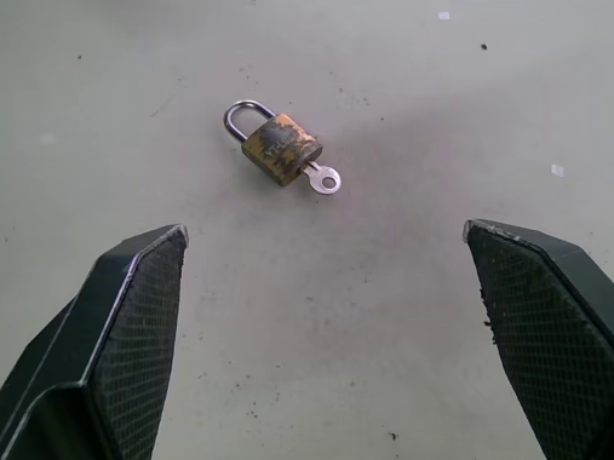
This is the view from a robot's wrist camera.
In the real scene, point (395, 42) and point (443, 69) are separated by 3 cm, point to point.
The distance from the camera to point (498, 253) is 9 cm.
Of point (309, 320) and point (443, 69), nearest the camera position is point (309, 320).
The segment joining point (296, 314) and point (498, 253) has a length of 9 cm.
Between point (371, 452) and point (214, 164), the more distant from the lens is point (214, 164).
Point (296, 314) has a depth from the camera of 17 cm.
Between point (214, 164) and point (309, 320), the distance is 7 cm.
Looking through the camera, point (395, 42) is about 22 cm away.
